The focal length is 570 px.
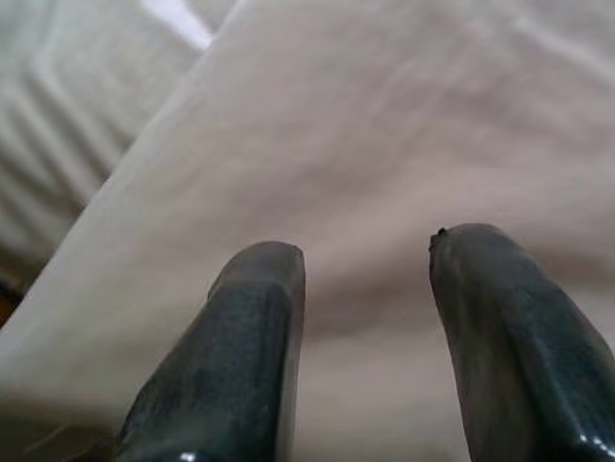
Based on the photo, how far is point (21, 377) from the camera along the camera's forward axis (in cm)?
19.2

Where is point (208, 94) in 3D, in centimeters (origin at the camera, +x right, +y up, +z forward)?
(-3.4, 4.7, 19.4)

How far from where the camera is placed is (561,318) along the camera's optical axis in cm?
6.4

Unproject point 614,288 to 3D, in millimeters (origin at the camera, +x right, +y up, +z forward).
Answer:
(84, -16, 146)

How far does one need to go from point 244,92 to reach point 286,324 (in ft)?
0.429

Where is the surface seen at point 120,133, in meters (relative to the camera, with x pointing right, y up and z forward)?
(-0.093, 0.049, 0.286)

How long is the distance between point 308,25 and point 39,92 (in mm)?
176

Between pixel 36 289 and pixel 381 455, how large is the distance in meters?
0.133

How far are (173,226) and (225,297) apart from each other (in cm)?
11.2

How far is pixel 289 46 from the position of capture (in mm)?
185

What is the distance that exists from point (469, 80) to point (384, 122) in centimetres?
2.9

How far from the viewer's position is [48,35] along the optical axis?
0.300m

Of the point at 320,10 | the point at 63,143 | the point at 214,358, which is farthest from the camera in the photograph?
the point at 63,143

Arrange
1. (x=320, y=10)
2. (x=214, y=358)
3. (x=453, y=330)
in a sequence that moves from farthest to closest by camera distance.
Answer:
(x=320, y=10)
(x=453, y=330)
(x=214, y=358)

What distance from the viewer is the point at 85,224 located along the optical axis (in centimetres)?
19.9

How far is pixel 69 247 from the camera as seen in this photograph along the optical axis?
7.87 inches

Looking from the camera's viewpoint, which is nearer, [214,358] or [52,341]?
[214,358]

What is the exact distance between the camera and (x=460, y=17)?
173 mm

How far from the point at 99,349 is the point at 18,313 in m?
0.041

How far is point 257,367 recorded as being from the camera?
6.1 cm

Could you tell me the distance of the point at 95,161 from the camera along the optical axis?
288mm

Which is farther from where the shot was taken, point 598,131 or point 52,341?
point 52,341

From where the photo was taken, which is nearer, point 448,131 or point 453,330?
point 453,330
